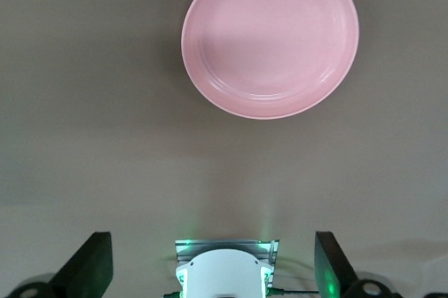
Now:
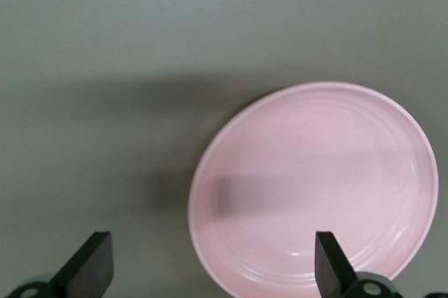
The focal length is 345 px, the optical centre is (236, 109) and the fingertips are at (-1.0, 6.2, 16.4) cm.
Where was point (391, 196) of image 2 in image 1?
[326, 47]
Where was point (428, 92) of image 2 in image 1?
out of view
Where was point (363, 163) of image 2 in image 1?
[309, 21]
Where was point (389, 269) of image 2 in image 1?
[315, 98]
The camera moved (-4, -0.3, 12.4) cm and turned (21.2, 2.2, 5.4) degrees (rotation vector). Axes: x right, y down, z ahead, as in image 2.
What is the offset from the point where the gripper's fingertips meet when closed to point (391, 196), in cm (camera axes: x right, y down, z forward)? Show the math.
Match in image 1: (326, 47)
Lens distortion: small
Corrected for the turn = (326, 47) rotated by (-21.2, -2.2, -5.4) degrees = (312, 168)
Shift in x = 312 − 391 = -79 px
Pixels from centre = 312 − 236 = 76 px
Depth = (focal length × move right − pixels from centre × move ahead) / shift = (345 × (-4) − 76 × 12.4) / (-79) = (-1380 − 942.4) / (-79) = -2322.4 / (-79) = 29.4 cm
Right of the camera ≈ 13.4 cm
Down from the camera ≈ 7.5 cm
Offset = (right, down, depth) − fingertips = (13.4, 7.5, 29.4) − (-1.0, 6.2, 16.4) = (14.4, 1.3, 13.0) cm
Between the fingers? no
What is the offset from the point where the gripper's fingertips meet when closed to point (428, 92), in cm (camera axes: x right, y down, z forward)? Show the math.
Match in image 1: out of view, so can't triangulate
Depth ≈ 28.3 cm
Right of the camera ≈ 15.9 cm
Down from the camera ≈ -1.4 cm
Offset = (right, down, depth) − fingertips = (15.9, -1.4, 28.3) − (-1.0, 6.2, 16.4) = (16.9, -7.6, 11.9) cm
Between the fingers? no
